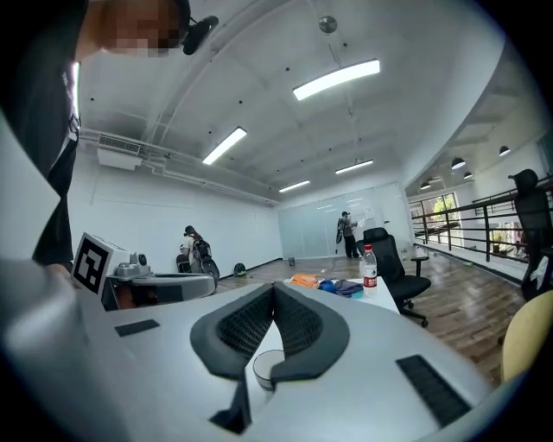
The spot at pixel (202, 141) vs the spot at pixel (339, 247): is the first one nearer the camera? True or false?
True
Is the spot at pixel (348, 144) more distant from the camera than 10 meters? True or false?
False
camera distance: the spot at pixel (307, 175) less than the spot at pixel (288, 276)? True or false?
False
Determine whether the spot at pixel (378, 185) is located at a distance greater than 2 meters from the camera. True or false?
True
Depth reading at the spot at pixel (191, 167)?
Roughly 3.11 meters
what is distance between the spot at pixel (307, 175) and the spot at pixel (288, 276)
Roughly 4.38 meters
